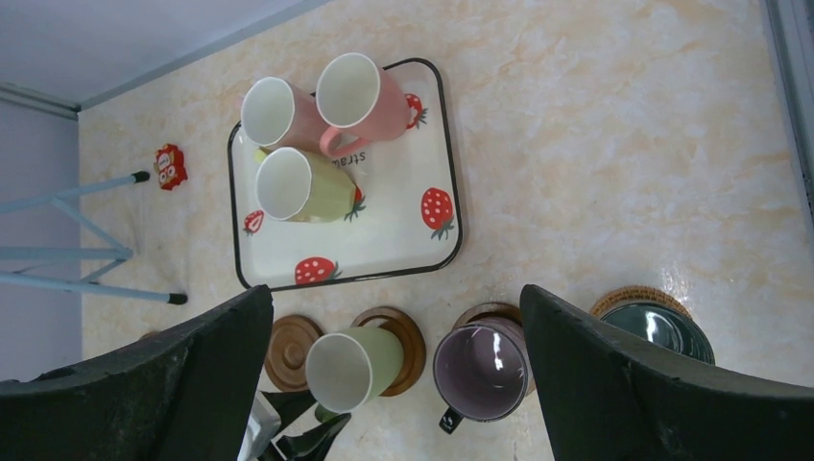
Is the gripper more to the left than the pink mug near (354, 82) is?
no
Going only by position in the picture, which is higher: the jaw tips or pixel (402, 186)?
pixel (402, 186)
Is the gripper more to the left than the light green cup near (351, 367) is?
no
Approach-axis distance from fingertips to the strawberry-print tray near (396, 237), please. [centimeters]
26 centimeters
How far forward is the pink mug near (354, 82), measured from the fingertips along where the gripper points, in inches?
14 inches
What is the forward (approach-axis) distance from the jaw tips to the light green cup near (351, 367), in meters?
0.11 meters
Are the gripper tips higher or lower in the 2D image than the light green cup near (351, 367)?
higher
